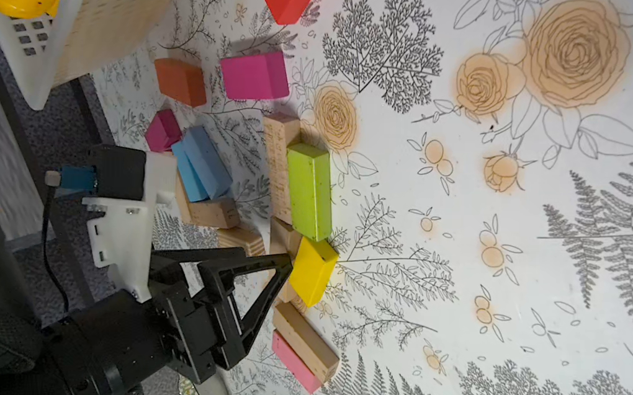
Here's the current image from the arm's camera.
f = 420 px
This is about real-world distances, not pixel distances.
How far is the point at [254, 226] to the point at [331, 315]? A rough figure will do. about 11 centimeters
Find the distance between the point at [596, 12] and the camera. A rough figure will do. about 15 centimeters
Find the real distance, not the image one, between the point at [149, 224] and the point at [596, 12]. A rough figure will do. about 26 centimeters
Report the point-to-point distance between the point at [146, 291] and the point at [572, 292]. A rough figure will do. about 24 centimeters
